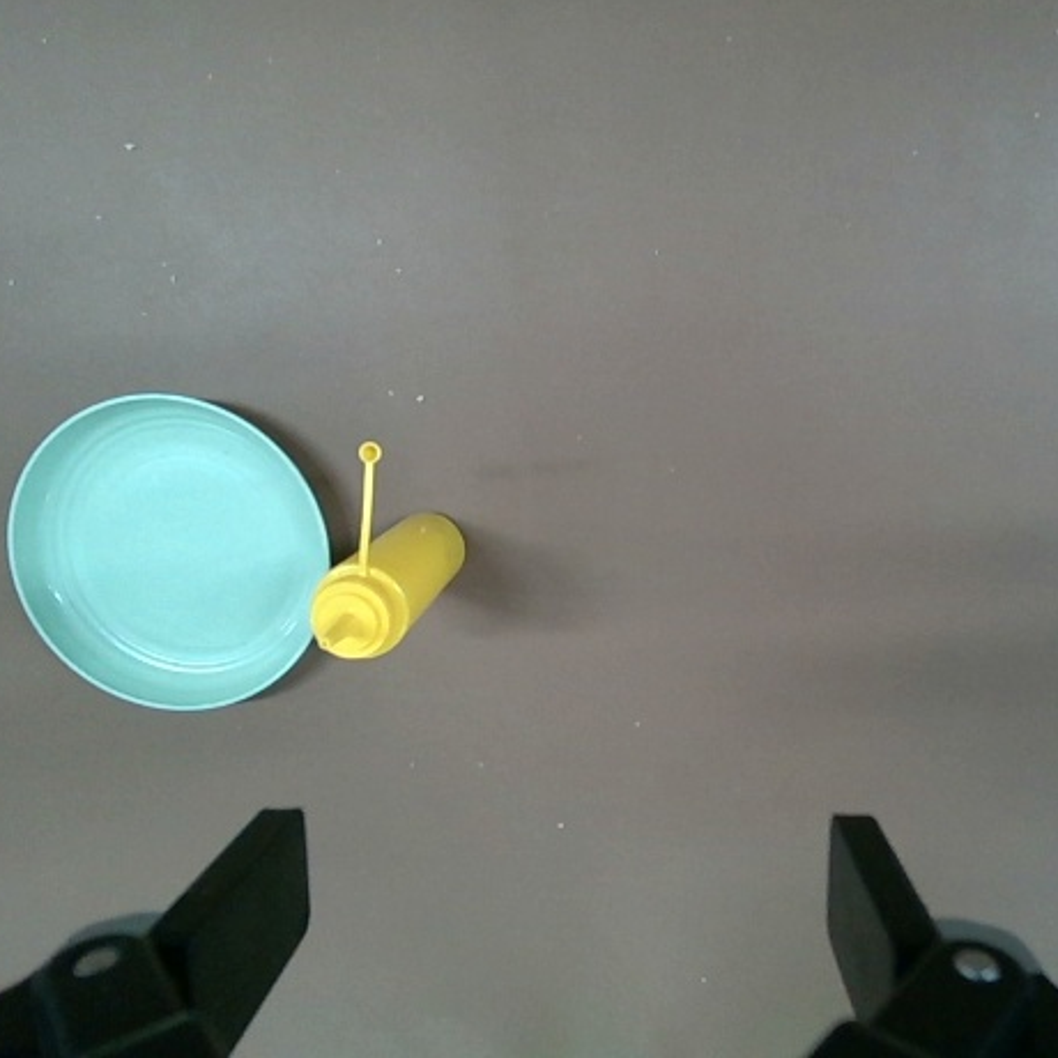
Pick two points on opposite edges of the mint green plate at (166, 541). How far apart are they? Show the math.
True size ≈ 19.7 cm
Opposite edges: (128, 701), (203, 404)
Size in pixels = √((203 − 128)² + (701 − 404)²) = 306 px
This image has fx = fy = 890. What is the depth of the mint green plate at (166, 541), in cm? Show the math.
Depth = focal length × true size / size in pixels = 890 × 19.7 / 306 = 57.3 cm
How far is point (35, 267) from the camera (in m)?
0.54
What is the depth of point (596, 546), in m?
0.56
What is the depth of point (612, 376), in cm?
53.9
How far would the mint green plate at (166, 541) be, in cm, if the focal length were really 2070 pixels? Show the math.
Depth = focal length × true size / size in pixels = 2070 × 19.7 / 306 = 133.3 cm
